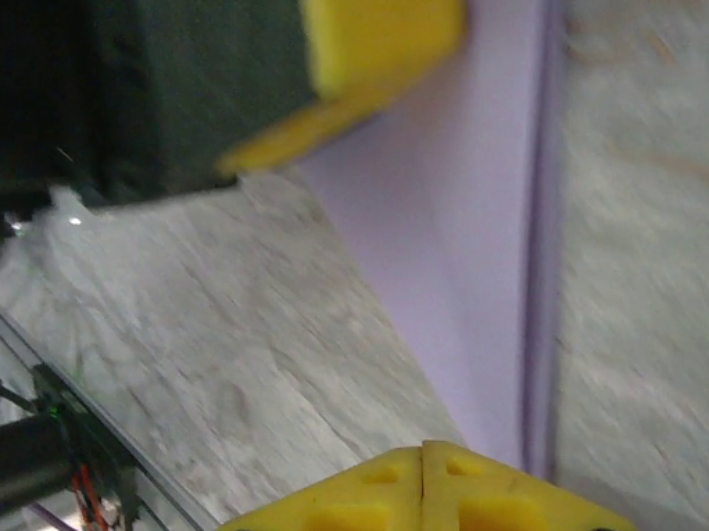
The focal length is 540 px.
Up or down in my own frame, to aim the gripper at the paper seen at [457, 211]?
up
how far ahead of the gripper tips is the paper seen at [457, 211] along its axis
about 0.061 m
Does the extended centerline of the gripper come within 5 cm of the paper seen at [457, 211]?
yes
